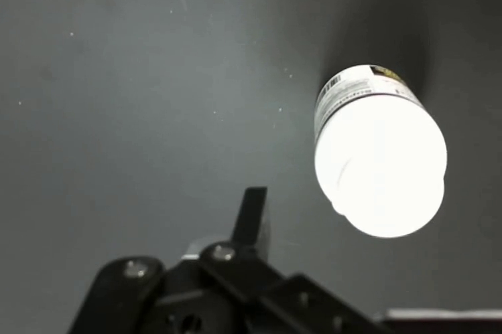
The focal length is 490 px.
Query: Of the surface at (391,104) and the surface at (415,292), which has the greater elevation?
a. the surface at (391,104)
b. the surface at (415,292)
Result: a
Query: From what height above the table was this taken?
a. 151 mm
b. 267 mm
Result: b
